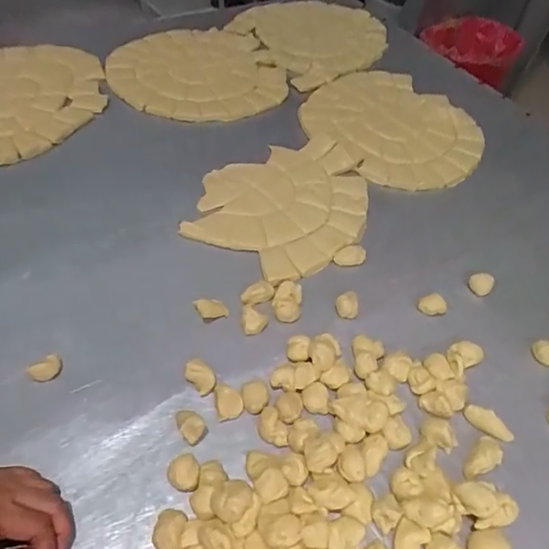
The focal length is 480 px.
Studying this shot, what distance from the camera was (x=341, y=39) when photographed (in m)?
1.018

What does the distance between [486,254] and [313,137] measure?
1.094 ft

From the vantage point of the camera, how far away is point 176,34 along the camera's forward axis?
100.5 centimetres

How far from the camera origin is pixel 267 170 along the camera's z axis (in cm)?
75.2

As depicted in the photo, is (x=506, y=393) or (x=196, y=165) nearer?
(x=506, y=393)

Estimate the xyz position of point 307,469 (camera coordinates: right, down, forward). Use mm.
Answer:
(31, 185, 457)

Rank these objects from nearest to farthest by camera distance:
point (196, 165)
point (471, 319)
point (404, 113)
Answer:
point (471, 319) < point (196, 165) < point (404, 113)

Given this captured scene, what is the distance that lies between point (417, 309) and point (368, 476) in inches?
8.62

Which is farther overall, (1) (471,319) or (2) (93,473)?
(1) (471,319)

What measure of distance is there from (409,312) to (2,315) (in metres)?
0.479

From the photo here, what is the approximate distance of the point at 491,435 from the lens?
50.4cm

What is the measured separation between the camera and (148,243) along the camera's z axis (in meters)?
0.645

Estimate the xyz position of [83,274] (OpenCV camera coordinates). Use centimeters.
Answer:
(-24.0, 0.0, 60.5)

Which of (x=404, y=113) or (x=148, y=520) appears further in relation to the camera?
(x=404, y=113)

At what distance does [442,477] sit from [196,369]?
0.264 m

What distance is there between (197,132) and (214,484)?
587mm

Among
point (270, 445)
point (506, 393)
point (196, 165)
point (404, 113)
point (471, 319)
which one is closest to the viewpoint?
point (270, 445)

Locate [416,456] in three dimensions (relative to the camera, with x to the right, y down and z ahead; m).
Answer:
(0.140, 0.179, 0.474)

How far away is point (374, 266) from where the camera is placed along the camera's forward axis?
0.632m

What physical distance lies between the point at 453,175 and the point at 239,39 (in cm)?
55.2

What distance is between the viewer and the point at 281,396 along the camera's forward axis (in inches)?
19.88

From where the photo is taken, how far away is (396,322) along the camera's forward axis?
59.2 cm

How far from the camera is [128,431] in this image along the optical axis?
48.0cm
